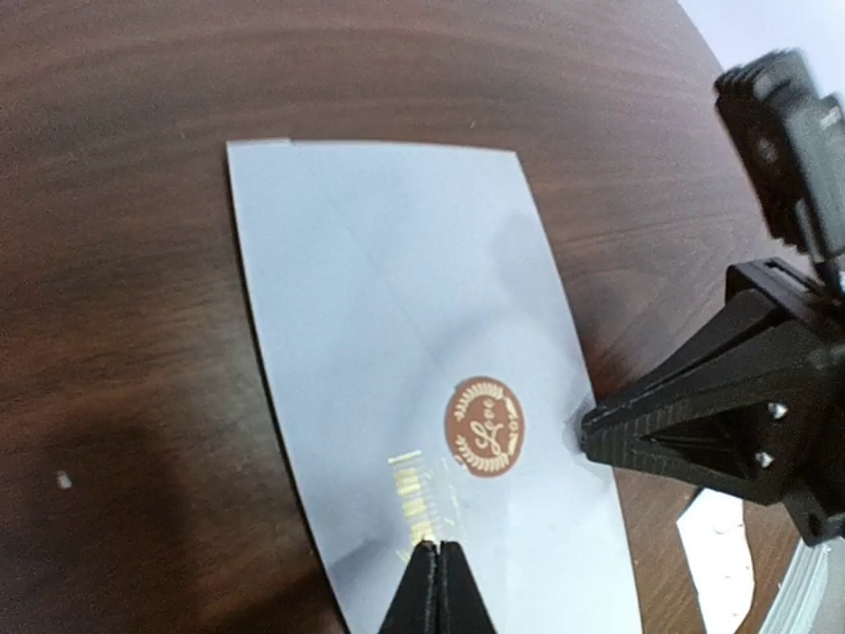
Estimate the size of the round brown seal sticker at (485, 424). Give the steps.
Physical span ≈ 3.0 cm
Opposite edges: (485, 378), (485, 476)
Span in pixels = 476 - 378 = 98 px
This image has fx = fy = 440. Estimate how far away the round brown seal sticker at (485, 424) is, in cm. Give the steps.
Distance from the camera = focal length × physical span / span in pixels = 440 × 3.0 / 98 = 13.5 cm
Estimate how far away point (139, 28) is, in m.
0.10
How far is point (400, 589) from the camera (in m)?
0.07
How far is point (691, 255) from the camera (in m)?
0.23
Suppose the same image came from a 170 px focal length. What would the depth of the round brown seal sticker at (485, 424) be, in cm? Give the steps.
Distance from the camera = focal length × physical span / span in pixels = 170 × 3.0 / 98 = 5.2 cm
